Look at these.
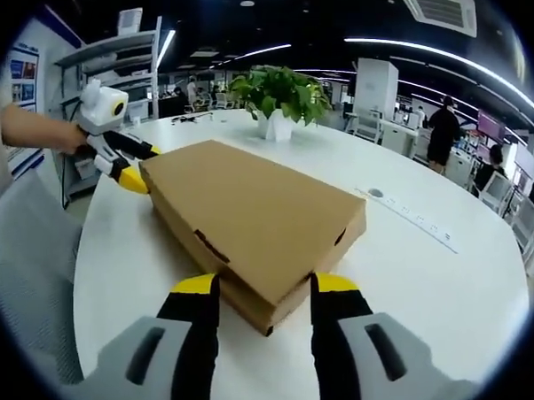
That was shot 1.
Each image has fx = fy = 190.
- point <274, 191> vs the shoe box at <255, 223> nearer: The shoe box at <255, 223>.
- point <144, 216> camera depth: 27.8 centimetres.
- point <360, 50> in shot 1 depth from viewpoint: 326.0 centimetres.
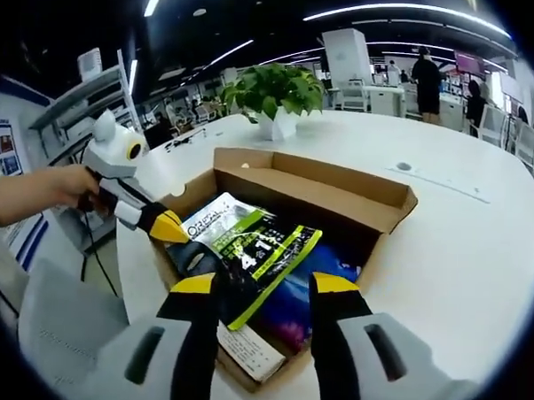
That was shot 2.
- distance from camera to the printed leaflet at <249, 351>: 9.8 centimetres.
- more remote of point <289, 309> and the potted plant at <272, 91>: The potted plant at <272, 91>.
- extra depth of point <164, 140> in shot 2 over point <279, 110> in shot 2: 191.2 centimetres.
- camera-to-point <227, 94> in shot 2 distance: 57.0 centimetres.
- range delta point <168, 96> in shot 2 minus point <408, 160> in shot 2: 457.8 centimetres.
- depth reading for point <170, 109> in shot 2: 513.4 centimetres.
